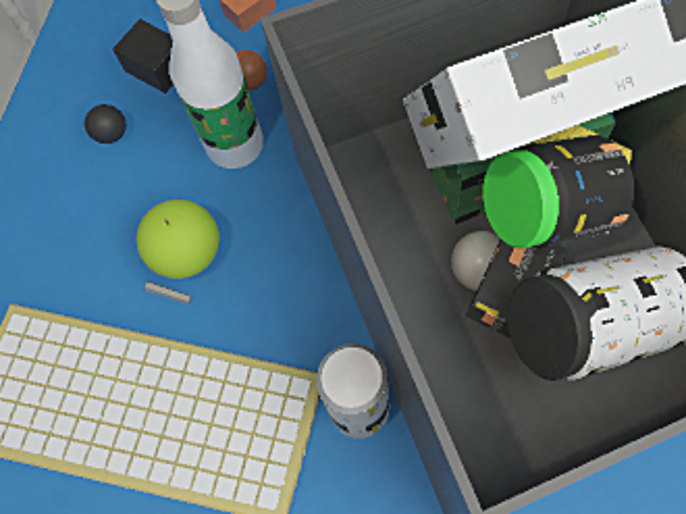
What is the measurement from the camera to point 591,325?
22.00 inches

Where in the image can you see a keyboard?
(142, 413)

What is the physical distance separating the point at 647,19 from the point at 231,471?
19.23 inches

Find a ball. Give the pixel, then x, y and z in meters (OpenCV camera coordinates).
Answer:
(104, 123), at (-0.234, -0.133, 0.797)

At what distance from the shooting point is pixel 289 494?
680 mm

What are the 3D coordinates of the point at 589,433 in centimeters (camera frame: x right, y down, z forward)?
(22.1, 15.8, 68.8)

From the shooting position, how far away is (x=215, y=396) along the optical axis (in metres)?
0.71

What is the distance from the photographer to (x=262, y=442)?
69.4 cm

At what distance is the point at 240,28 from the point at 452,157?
407 millimetres

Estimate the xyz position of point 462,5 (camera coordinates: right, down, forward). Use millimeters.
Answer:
(105, -221, 671)

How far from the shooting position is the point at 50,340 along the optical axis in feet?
2.43

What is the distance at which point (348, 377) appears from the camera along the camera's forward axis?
1.935 ft

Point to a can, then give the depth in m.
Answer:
(354, 390), 0.586 m

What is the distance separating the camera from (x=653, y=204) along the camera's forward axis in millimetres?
718

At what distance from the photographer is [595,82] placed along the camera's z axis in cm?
49.4
